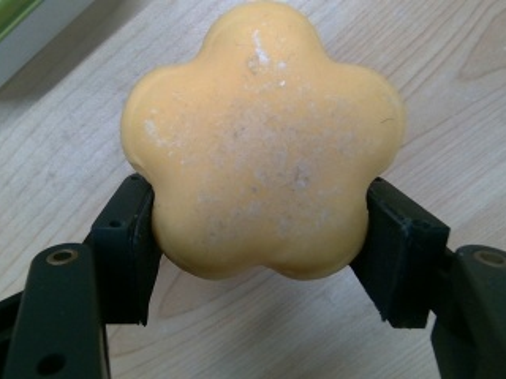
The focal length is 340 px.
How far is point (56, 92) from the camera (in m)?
0.129
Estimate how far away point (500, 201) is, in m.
0.133
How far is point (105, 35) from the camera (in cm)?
12.6
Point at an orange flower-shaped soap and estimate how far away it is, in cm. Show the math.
Position in the image: (264, 125)
Edges: (152, 72), (364, 236)
Size in pixels = √((364 - 152)² + (236 - 72)²) = 268 px
Physical size ≈ 6.0 cm
Distance from the camera = focal length × physical size / size in pixels = 340 × 6.0 / 268 = 7.6 cm
